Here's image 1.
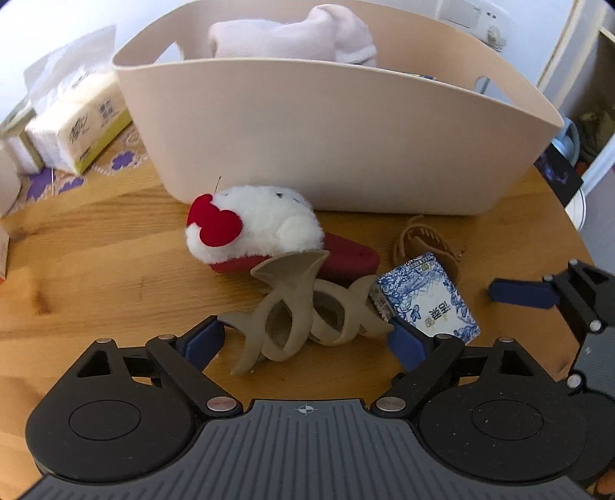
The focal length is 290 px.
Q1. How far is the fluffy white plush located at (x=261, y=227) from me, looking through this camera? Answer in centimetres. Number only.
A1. 14.3

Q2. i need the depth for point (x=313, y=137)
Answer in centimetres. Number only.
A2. 13.9

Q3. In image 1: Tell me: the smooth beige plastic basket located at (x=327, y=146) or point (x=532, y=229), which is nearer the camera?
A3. smooth beige plastic basket located at (x=327, y=146)

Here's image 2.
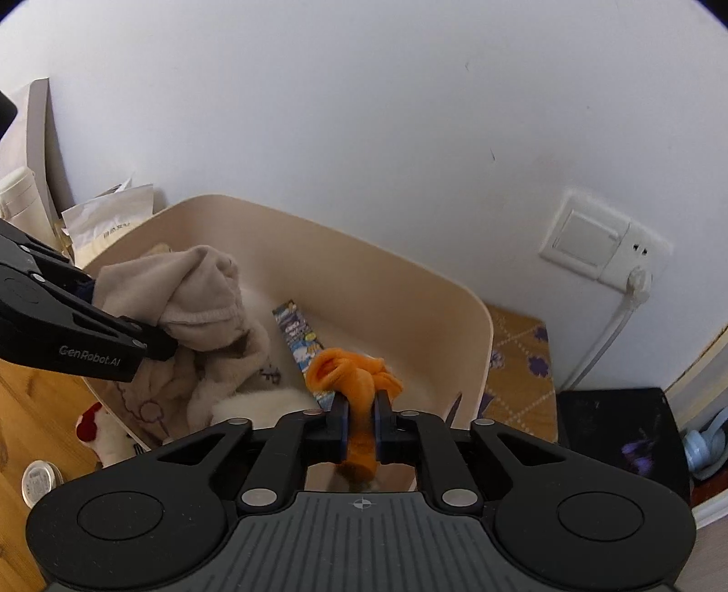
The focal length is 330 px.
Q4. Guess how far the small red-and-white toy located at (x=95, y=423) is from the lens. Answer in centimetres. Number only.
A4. 19.4

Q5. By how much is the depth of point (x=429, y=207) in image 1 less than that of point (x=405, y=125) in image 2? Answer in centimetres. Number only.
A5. 8.6

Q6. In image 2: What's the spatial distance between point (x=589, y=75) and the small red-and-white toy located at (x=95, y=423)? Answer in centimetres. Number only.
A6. 51.2

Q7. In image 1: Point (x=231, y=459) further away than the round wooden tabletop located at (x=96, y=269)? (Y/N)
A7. N

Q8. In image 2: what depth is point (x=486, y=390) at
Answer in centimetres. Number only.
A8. 32.1

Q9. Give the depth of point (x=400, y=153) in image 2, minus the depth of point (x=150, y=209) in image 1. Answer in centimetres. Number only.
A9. 10.5

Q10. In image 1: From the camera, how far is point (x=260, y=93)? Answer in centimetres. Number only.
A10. 11.1

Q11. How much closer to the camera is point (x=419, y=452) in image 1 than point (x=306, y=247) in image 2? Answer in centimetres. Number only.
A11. 24.0

